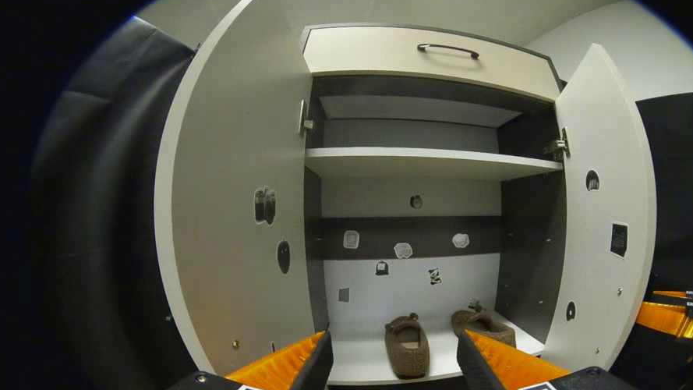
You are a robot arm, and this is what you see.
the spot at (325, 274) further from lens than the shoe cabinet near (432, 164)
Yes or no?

yes

